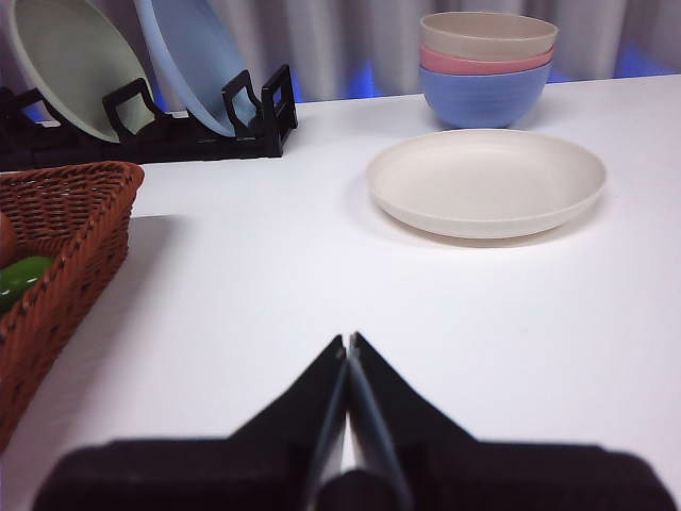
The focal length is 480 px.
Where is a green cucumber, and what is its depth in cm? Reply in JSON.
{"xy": [20, 278], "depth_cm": 29.9}
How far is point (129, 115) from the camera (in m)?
0.61
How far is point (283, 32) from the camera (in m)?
0.70
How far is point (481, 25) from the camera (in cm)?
57.3
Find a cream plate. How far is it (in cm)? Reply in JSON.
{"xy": [487, 182], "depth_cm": 44.0}
